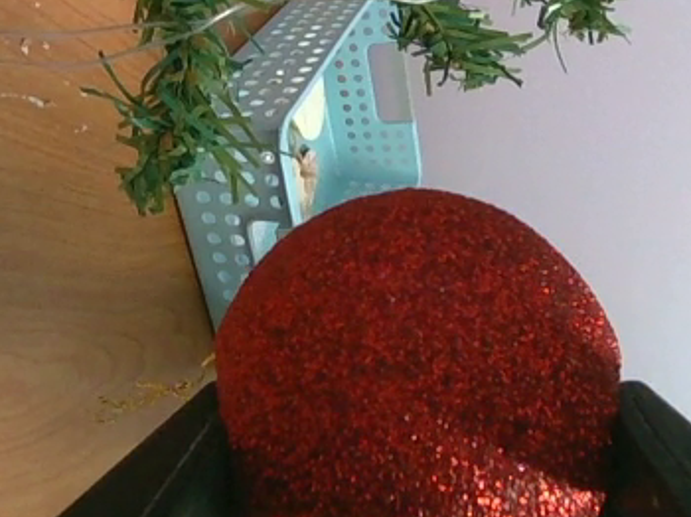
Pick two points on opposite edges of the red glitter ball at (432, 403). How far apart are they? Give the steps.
Real size: about 4.3 cm
Endpoints: (222, 403), (616, 403)
Apparent size = 616 - 222 = 394 px
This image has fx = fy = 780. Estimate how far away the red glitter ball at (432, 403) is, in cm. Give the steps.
Distance = focal length * real size / apparent size = 780 * 4.3 / 394 = 8.5 cm
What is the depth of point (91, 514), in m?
0.062
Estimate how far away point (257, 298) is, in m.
0.086
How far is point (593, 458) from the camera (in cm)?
8.2
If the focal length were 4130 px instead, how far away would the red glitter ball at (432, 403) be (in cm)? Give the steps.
Distance = focal length * real size / apparent size = 4130 * 4.3 / 394 = 45.1 cm
